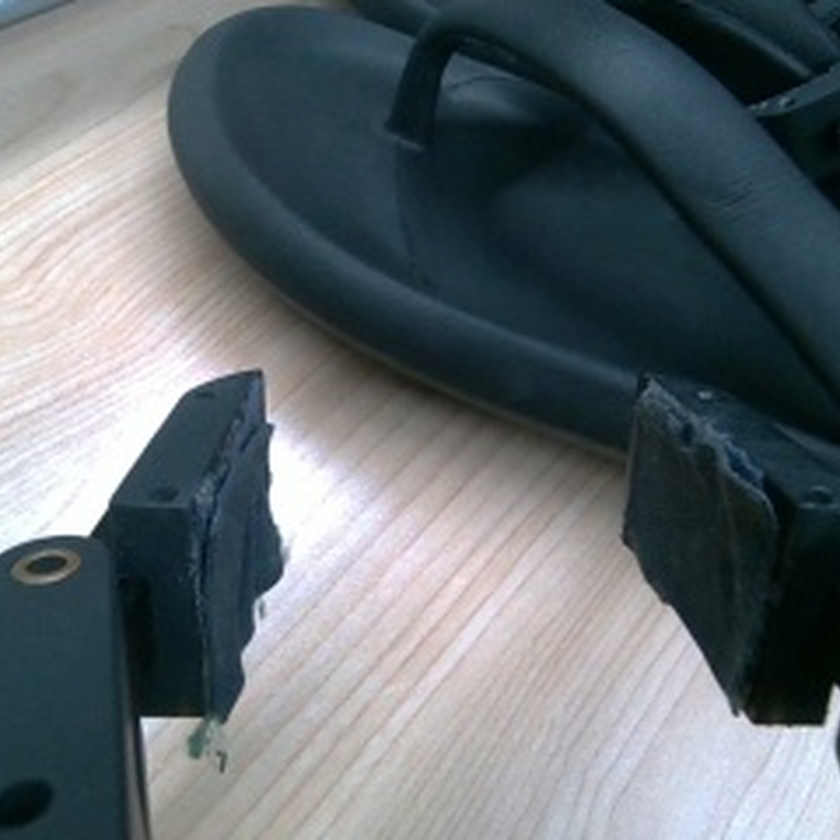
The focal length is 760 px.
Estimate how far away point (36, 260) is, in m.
0.173
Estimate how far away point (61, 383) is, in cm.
16.1
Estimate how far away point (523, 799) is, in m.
0.146
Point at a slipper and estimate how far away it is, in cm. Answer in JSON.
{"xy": [547, 250], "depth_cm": 18.7}
